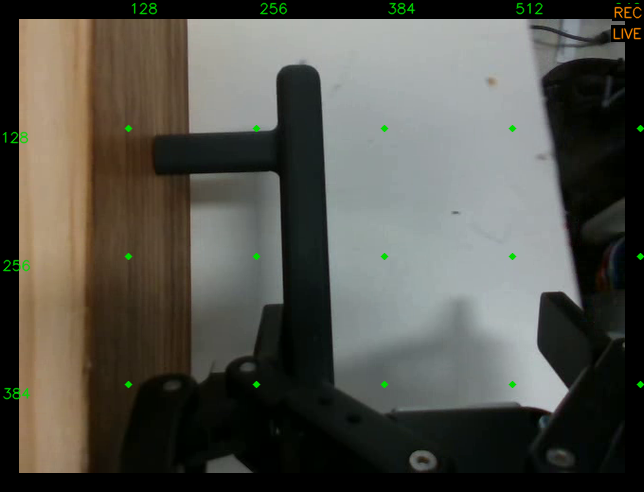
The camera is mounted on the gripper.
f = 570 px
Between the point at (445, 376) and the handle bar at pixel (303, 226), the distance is 100 mm.
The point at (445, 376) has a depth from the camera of 224 mm.
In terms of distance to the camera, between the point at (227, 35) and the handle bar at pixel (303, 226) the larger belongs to the point at (227, 35).
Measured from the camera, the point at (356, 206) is 235 mm away.
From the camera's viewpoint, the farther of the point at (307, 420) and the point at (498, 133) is the point at (498, 133).
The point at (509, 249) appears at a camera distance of 234 mm.
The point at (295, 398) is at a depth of 116 mm.
